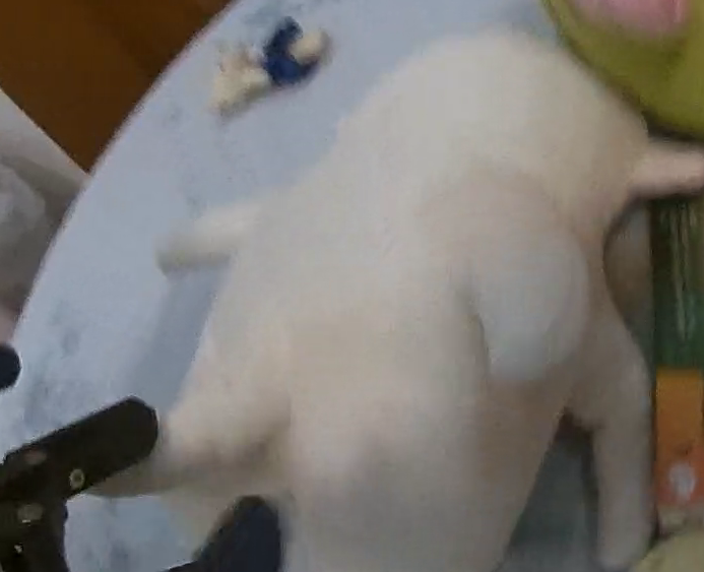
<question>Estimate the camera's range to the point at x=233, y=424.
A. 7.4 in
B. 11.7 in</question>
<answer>A.</answer>
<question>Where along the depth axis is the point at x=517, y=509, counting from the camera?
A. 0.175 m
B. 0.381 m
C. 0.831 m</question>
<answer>A.</answer>
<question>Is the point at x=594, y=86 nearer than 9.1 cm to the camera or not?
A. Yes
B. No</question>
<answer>B.</answer>
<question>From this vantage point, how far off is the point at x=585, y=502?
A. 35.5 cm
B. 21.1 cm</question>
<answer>B.</answer>
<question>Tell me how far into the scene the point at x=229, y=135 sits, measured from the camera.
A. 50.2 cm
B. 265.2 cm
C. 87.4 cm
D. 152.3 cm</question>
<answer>A.</answer>
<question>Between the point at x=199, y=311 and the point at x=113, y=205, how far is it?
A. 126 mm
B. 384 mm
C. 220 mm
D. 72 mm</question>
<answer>C.</answer>
